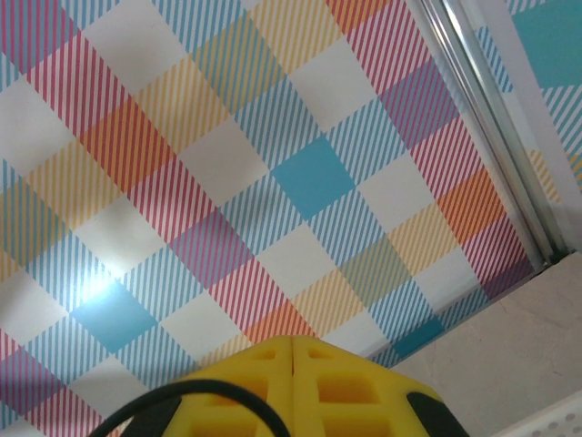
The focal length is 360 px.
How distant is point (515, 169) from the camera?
0.497 m

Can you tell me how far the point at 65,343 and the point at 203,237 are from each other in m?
0.259

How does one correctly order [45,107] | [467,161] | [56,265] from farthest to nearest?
1. [467,161]
2. [56,265]
3. [45,107]

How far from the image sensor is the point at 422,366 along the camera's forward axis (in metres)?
0.499

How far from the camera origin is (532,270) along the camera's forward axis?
57.8cm

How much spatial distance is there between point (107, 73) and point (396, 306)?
0.519 metres

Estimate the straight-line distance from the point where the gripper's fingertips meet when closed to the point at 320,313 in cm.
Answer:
47.5

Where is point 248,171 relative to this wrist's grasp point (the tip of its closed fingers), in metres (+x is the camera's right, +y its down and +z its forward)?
(-0.052, -0.100, 0.387)

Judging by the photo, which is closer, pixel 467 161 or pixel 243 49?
pixel 243 49

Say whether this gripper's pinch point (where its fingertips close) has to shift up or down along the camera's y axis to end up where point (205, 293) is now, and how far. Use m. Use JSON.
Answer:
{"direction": "down", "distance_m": 0.072}

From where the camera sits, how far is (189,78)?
0.441m

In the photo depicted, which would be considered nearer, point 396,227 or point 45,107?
point 45,107

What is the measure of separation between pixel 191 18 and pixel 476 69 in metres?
0.362

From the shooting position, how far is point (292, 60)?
0.449 metres

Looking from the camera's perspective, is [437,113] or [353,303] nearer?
[437,113]

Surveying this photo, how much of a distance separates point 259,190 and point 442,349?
0.341 m

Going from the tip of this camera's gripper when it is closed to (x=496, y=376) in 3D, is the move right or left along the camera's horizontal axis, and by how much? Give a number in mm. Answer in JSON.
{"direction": "right", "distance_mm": 252}

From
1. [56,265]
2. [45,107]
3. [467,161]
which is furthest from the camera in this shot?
[467,161]

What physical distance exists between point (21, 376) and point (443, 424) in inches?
25.80

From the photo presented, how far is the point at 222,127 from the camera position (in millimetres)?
461

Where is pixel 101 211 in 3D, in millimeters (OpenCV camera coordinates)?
(-246, -11, 471)

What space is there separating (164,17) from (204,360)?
475 millimetres

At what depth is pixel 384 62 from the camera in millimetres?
463

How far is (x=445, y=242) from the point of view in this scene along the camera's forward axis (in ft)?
1.791

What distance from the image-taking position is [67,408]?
54.5 centimetres

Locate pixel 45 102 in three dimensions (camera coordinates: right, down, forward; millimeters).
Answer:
(-292, -142, 429)

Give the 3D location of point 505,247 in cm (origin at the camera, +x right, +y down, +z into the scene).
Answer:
(34.6, 4.3, 56.1)
